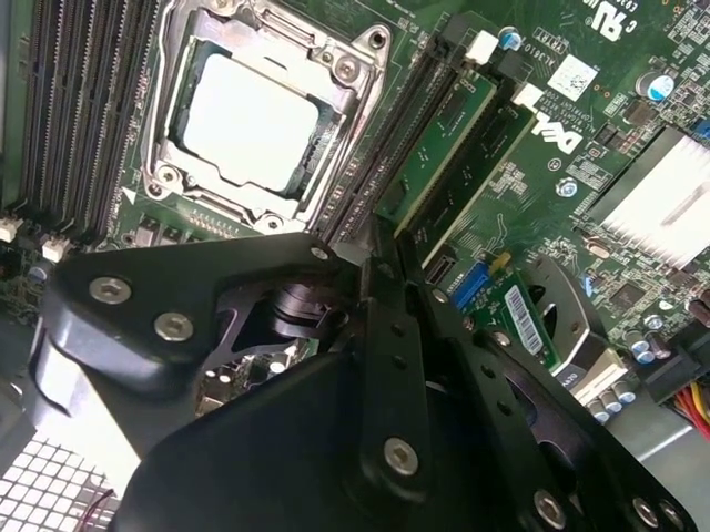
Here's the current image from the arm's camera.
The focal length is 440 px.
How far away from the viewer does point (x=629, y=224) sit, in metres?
0.167 m.

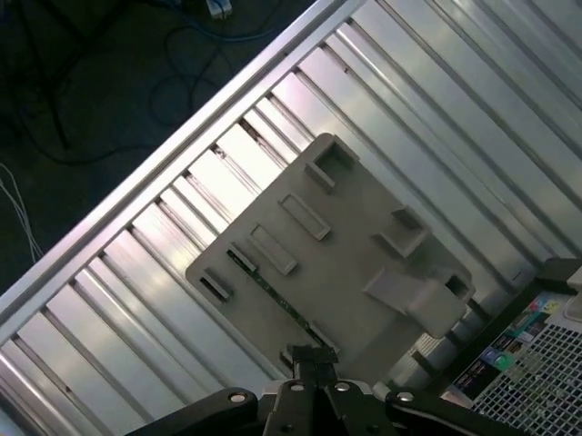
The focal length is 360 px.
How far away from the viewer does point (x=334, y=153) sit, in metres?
0.357 m.

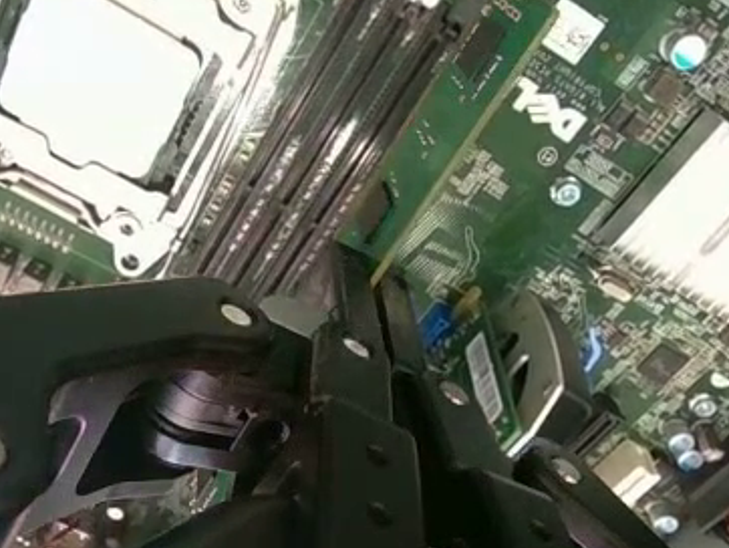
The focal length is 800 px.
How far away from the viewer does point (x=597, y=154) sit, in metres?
0.218 m.

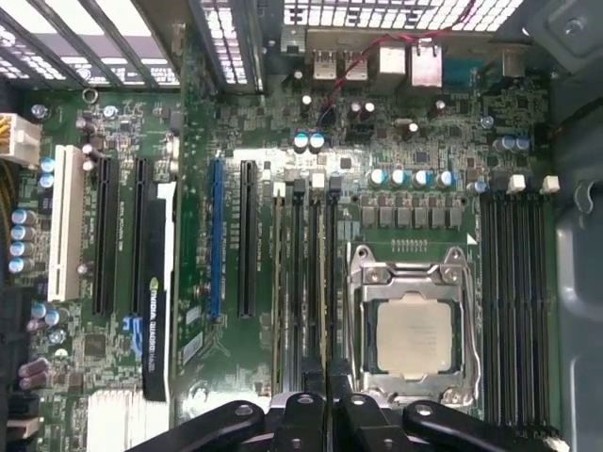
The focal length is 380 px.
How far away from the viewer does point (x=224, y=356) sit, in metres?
0.215 m.

